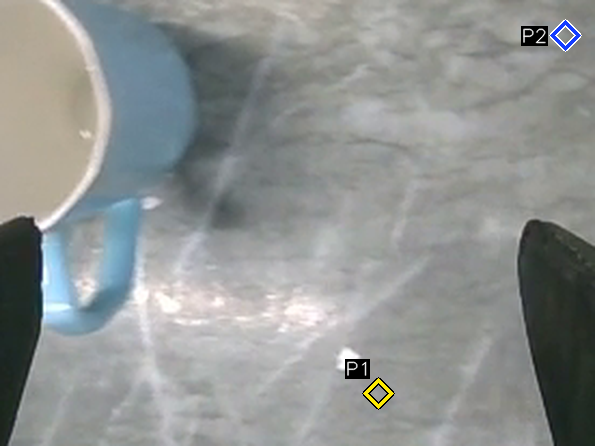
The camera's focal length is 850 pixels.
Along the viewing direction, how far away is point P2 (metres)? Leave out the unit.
0.319
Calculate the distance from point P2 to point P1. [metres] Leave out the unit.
0.163
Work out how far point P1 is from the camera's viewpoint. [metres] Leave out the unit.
0.357
